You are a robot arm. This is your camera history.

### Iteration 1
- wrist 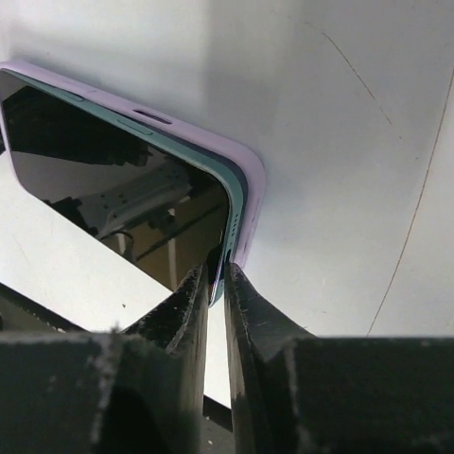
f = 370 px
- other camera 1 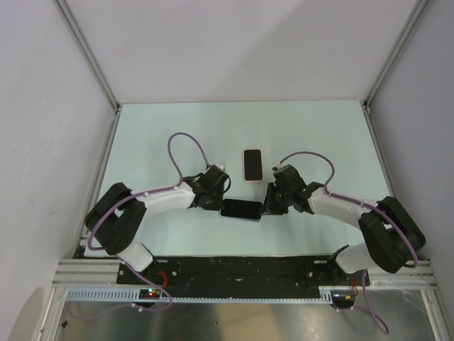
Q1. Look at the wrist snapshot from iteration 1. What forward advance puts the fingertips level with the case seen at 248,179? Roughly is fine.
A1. around 2 centimeters


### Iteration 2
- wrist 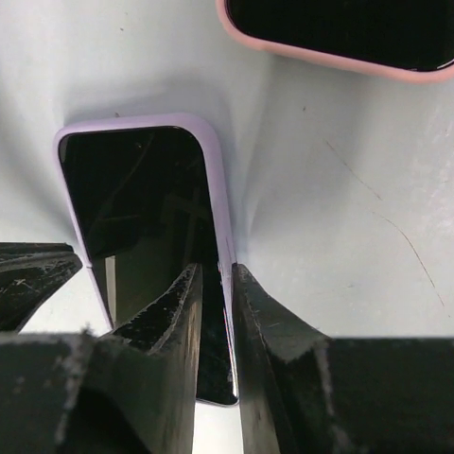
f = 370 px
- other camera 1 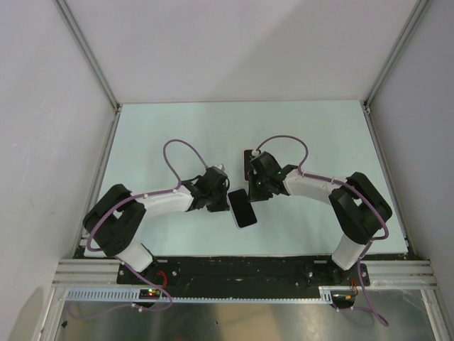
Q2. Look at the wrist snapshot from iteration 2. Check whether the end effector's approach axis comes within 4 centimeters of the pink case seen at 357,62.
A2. nope

